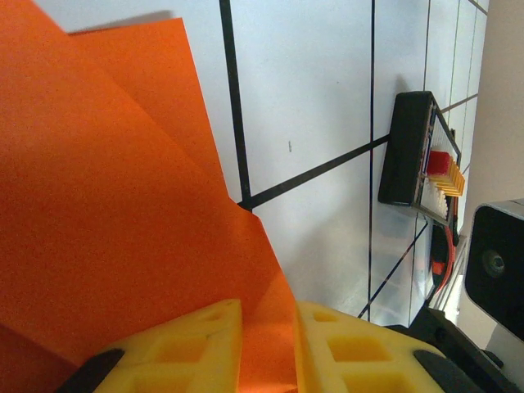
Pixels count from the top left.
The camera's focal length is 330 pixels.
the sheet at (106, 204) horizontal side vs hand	left
